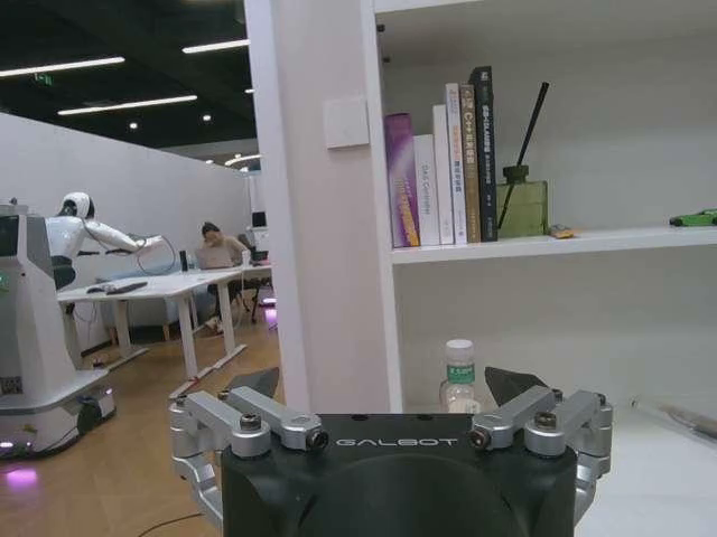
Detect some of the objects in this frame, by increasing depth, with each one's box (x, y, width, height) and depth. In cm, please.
1. black book: [469, 66, 28, 176], 64.2 cm
2. clear plastic bottle: [440, 339, 46, 75], 64.4 cm
3. brown book: [459, 84, 22, 159], 64.9 cm
4. white book: [446, 83, 21, 161], 65.3 cm
5. white book: [432, 105, 22, 140], 66.1 cm
6. purple book: [385, 113, 35, 135], 67.4 cm
7. white book: [413, 134, 27, 112], 68.3 cm
8. green glass diffuser bottle: [497, 82, 52, 156], 72.1 cm
9. laptop: [196, 247, 38, 23], 448.7 cm

